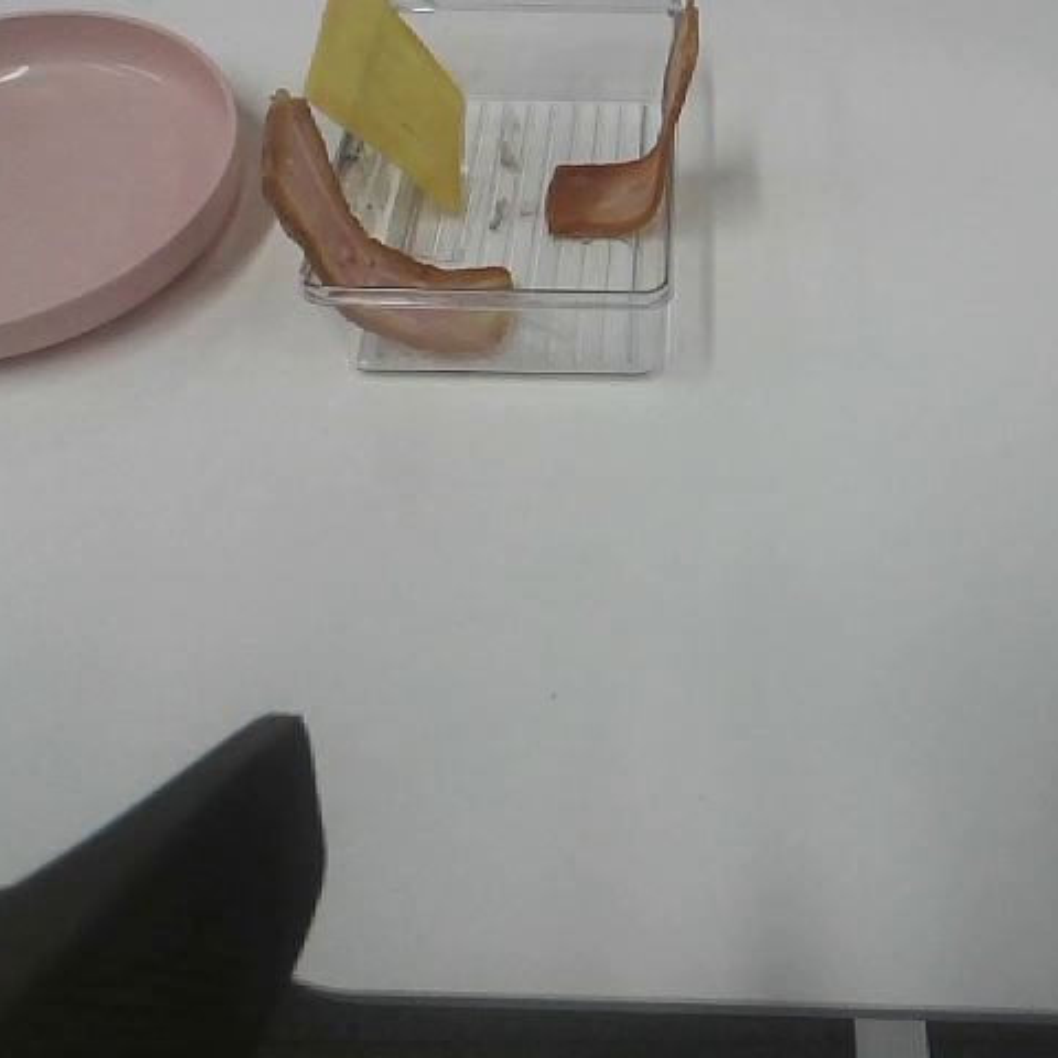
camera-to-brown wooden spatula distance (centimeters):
46.5
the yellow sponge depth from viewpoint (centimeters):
45.0
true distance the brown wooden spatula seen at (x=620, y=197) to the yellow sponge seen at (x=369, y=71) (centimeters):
11.2
